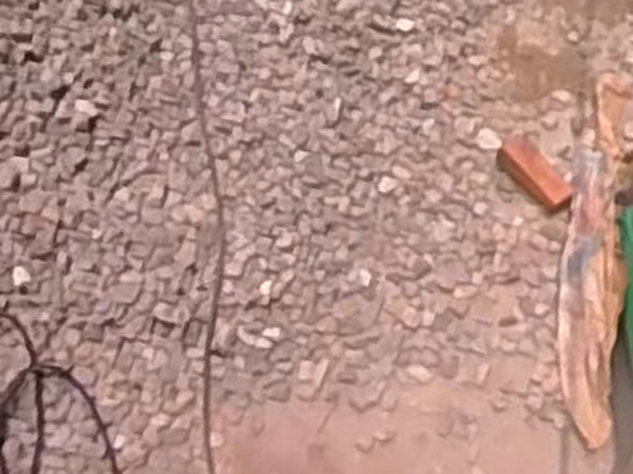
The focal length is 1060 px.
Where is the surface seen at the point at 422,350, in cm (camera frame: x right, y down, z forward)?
(15.9, 17.0, 158.5)

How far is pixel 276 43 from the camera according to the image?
1.645 meters

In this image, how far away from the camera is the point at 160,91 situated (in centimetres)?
161.3

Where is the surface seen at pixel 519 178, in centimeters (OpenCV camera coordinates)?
(32.1, -9.2, 168.1)

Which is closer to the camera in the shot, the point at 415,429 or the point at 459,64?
the point at 415,429

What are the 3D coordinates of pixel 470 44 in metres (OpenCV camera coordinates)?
(0.258, -0.321, 1.781)

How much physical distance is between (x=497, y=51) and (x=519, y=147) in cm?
19.7

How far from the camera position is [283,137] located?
162.4cm

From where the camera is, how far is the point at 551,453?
5.006 ft

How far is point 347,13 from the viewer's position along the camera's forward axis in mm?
1691

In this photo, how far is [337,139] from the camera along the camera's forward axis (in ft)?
5.433

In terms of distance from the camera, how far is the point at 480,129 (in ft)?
5.717

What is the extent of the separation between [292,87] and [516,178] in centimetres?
38.4

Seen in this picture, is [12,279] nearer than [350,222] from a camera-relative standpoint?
Yes

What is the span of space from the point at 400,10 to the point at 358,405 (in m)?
0.643

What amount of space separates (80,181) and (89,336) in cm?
22.5

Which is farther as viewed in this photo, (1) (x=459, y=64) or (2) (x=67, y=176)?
(1) (x=459, y=64)

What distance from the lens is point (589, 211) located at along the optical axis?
63.23 inches

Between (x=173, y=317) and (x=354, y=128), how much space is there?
412 mm

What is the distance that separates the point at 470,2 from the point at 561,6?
16.1 centimetres

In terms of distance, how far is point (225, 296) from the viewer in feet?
5.130
